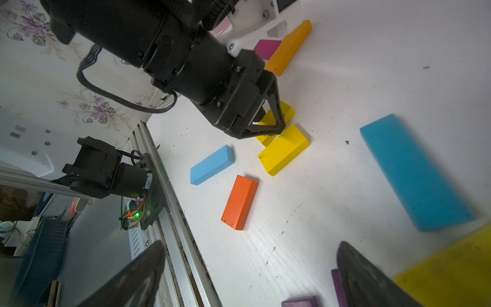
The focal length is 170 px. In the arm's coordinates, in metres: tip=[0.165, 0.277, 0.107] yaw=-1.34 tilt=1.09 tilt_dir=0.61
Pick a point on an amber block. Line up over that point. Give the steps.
Amber block: at (289, 47)
Going straight down, the gripper lands at: (306, 253)
Offset right in the picture ≈ 0.022 m (measured in the arm's xy plane; from this camera angle, the point appears left of the landing spot)
Offset up in the picture ≈ 0.267 m
Picture right, in the arm's axes = (cos(yaw), sin(yaw)) = (cos(-1.34), sin(-1.34)) = (0.229, -0.973)
Picture up, in the arm's axes = (-sin(yaw), cos(yaw)) = (0.973, 0.229)
Move = offset right × picture right + offset up × picture up = 0.022 × (0.229, -0.973) + 0.267 × (0.973, 0.229) = (0.265, 0.040) m
Target = tip + move = (0.165, 0.277) + (0.265, 0.040) = (0.430, 0.317) m
Distance to move = √(0.265² + 0.040²) = 0.268 m
Already lined up (within 0.02 m)? 0.268 ≥ 0.02, so no
